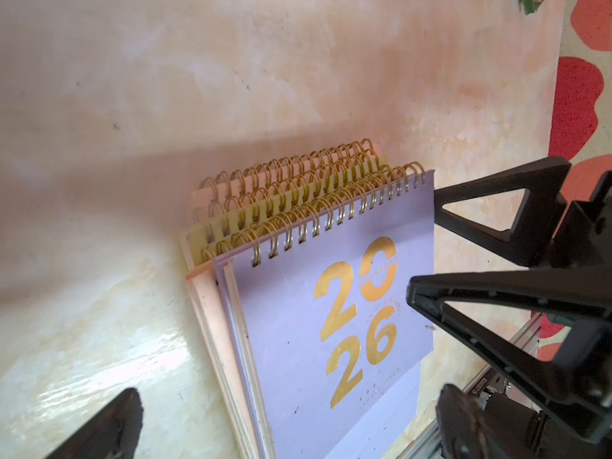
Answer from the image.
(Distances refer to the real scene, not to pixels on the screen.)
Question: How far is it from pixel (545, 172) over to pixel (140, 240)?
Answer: 22.0 cm

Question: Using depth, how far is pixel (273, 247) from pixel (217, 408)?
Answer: 11.4 cm

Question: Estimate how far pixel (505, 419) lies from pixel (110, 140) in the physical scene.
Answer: 53.3 cm

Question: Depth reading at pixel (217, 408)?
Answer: 17.2 cm

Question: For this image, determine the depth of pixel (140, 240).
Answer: 13.5 cm

